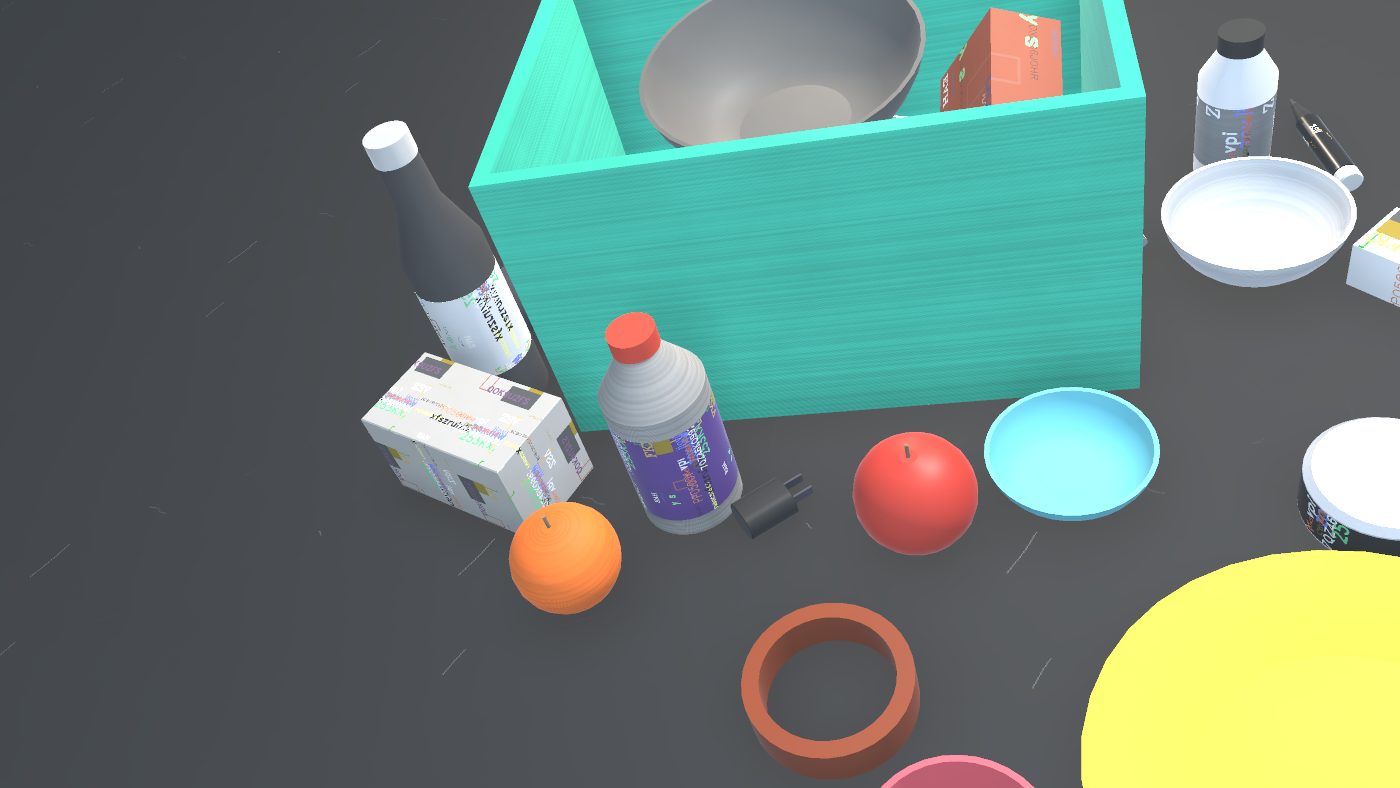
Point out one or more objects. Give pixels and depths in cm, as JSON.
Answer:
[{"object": "box", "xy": [478, 441], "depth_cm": 78.5}, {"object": "bowl", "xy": [1072, 453], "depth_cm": 75.1}]

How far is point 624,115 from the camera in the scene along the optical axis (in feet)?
3.180

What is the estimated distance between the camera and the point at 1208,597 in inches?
25.55

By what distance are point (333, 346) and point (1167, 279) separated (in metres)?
0.652

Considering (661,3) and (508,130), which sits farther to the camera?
(661,3)

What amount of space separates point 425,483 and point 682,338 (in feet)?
0.698

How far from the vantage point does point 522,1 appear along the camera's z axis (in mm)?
1372

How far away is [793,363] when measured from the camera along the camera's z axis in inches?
31.42

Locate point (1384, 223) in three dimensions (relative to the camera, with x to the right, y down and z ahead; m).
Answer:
(0.438, -0.109, 0.779)

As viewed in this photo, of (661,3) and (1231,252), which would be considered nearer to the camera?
(1231,252)

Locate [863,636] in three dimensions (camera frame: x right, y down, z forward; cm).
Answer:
(9.3, 13.8, 69.1)

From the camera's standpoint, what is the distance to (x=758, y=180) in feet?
2.274

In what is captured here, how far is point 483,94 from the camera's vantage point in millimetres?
1246

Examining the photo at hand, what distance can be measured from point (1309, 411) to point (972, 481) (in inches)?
8.57

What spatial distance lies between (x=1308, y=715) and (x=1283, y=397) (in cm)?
21.9

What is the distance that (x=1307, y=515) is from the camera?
67.2 centimetres

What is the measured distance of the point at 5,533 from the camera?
3.111ft
